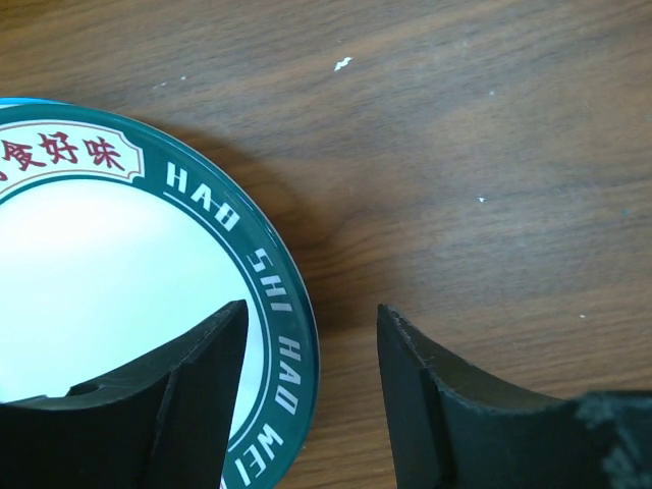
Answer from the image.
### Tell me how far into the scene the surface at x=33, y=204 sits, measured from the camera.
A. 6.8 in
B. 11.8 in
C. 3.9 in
A. 6.8 in

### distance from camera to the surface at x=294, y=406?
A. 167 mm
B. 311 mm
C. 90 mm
A. 167 mm

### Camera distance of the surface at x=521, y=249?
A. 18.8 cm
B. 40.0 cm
A. 18.8 cm

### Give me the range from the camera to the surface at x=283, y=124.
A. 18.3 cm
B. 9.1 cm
A. 18.3 cm

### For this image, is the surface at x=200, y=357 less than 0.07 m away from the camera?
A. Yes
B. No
B. No

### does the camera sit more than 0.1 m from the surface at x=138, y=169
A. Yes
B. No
A. Yes

